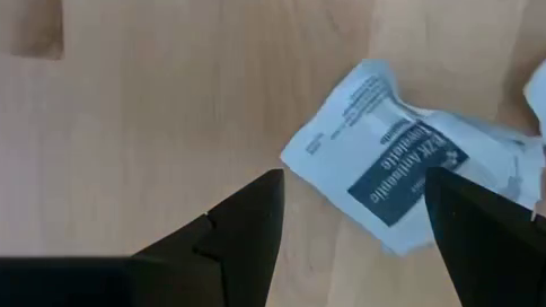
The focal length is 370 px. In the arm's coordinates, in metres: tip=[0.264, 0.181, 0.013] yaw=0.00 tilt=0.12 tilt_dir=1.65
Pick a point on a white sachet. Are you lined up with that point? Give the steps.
White sachet: pixel (363, 151)
Where the gripper would land: (352, 175)
Offset right in the picture: about 0.003 m
Offset up in the picture: about 0.008 m
Picture right, in the arm's axes = (cos(yaw), sin(yaw)) = (cos(0.00), sin(0.00)) = (1.000, 0.000)
Picture up, in the arm's axes = (-sin(yaw), cos(yaw)) = (0.000, 1.000)
Move = offset right * picture right + offset up * picture up = 0.003 * (1.000, 0.000) + 0.008 * (0.000, 1.000) = (0.003, 0.008) m
Target = tip + move = (0.264, 0.181) + (0.003, 0.008) = (0.267, 0.189) m
Length of the move = sqrt(0.003^2 + 0.008^2) = 0.009 m
Lined up (within 0.02 m)? 0.009 < 0.02, so yes
